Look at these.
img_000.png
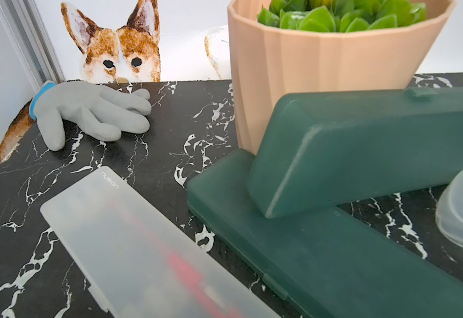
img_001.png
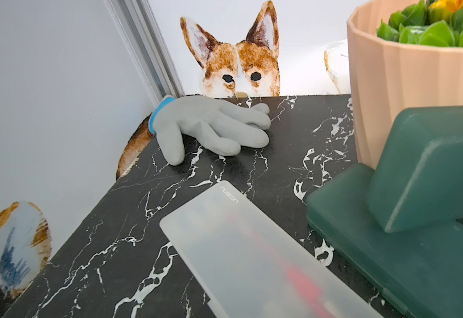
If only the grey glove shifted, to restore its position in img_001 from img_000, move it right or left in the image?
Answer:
right
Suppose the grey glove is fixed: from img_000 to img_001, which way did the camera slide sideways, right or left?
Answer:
left
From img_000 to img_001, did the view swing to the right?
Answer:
no
